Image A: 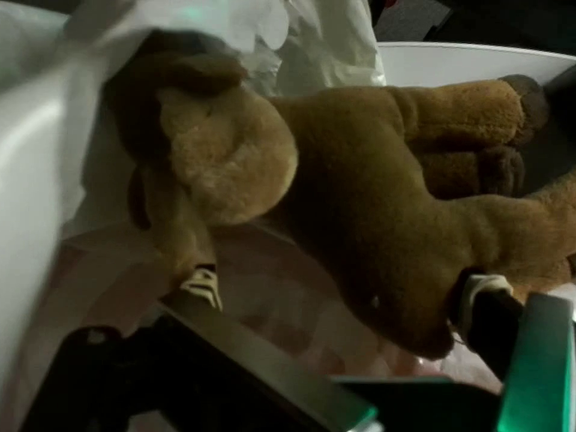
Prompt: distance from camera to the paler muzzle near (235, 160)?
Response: Roughly 134 millimeters.

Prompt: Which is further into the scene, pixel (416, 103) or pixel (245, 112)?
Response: Pixel (416, 103).

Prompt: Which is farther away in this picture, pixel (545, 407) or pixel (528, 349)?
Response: Pixel (528, 349).

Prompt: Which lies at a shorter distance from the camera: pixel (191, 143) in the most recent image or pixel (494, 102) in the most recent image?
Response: Pixel (191, 143) in the most recent image.

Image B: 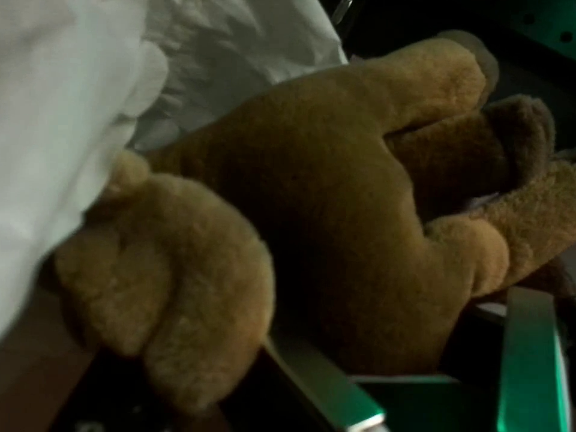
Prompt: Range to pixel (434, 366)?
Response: Roughly 104 millimeters.

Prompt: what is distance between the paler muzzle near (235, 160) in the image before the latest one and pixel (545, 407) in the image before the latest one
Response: Roughly 96 millimeters.

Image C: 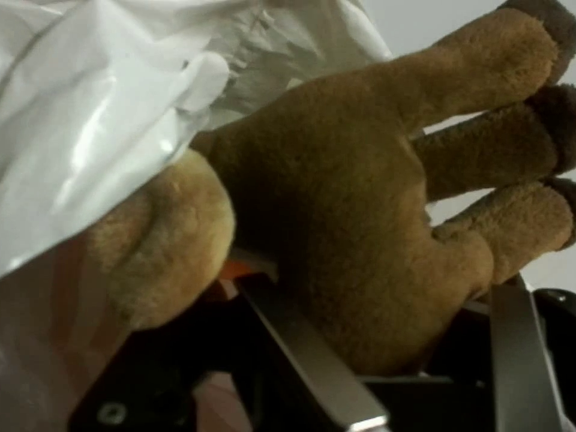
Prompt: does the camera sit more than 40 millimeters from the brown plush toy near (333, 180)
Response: Yes.

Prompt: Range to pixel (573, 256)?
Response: Roughly 229 millimeters.

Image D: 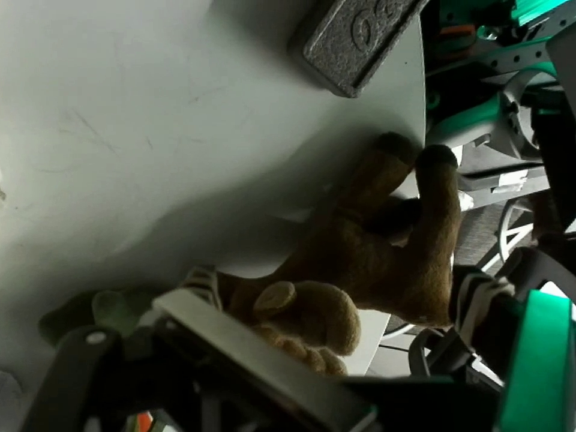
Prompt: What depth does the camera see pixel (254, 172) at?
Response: Roughly 306 millimeters.

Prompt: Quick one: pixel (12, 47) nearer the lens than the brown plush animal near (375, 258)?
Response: Yes.

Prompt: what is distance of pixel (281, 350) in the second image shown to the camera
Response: Roughly 88 millimeters.

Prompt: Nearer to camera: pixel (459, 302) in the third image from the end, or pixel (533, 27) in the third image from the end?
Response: Pixel (459, 302) in the third image from the end.

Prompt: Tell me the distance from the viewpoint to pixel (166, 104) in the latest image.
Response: Roughly 270 millimeters.

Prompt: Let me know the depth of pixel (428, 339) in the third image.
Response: Roughly 106 millimeters.

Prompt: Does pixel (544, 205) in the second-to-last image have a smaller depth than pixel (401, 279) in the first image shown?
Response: Yes.

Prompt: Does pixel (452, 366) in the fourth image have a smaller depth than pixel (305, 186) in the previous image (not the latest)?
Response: No.

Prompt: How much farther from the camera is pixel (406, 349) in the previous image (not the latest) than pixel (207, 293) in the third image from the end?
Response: 22 millimeters.

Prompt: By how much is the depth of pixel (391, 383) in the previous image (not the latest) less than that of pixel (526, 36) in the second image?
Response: 201 millimeters.

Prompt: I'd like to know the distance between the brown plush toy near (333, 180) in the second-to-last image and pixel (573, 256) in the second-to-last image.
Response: Roughly 181 millimeters.

